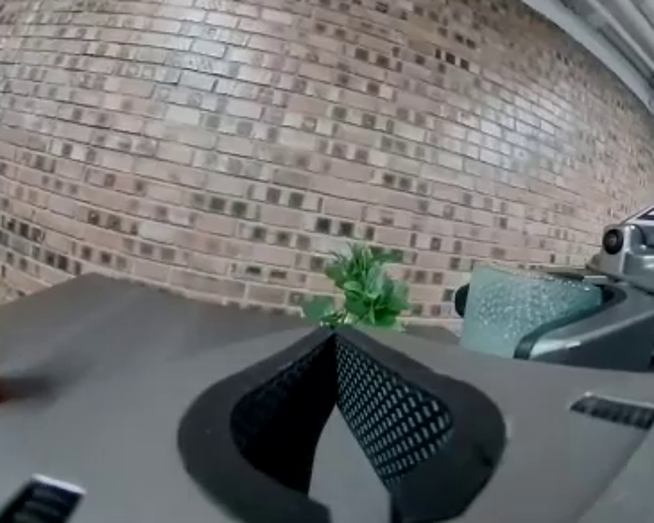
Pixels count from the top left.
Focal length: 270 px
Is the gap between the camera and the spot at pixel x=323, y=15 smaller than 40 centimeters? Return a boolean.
False
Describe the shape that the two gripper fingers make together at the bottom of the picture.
An upside-down V
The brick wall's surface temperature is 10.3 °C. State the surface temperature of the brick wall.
10.3 °C
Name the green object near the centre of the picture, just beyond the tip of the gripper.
It is a leafy plant.
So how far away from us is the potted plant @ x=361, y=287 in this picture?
53.6 centimeters
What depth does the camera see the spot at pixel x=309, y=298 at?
86.7 centimeters
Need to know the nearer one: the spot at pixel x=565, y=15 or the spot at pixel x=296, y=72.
The spot at pixel x=296, y=72
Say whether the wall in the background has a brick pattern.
Yes, the wall has a brick pattern.
